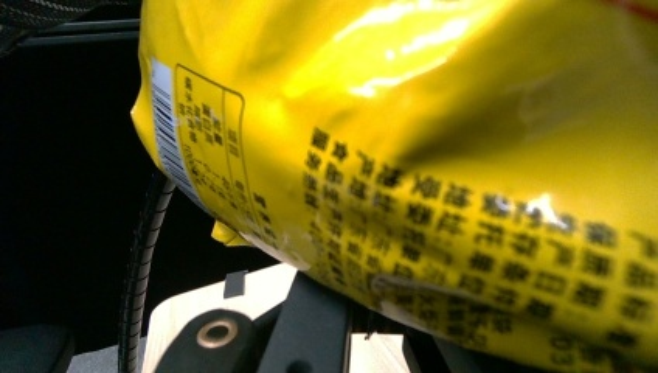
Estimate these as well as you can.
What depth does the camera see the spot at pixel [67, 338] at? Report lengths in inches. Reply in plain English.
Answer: The distance between the lens and the spot at pixel [67, 338] is 10.4 inches.
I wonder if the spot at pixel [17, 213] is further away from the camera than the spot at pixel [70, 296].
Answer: no
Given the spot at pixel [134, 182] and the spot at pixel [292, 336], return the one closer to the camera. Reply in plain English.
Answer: From the camera's viewpoint, the closer of the spot at pixel [134, 182] and the spot at pixel [292, 336] is the spot at pixel [292, 336].
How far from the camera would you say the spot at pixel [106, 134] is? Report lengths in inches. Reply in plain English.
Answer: The range from the camera to the spot at pixel [106, 134] is 20.3 inches.
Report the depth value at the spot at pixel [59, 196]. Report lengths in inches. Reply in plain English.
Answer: The spot at pixel [59, 196] has a depth from the camera of 20.5 inches.
